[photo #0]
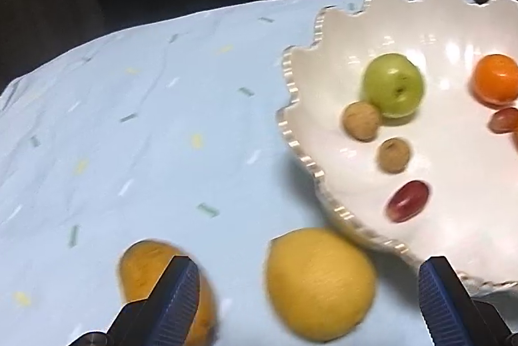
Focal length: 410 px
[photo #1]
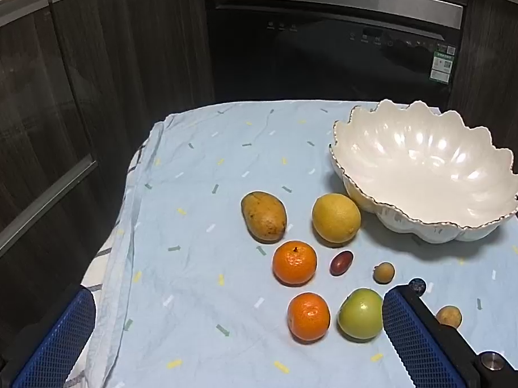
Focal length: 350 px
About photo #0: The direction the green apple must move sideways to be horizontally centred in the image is left.
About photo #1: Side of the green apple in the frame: right.
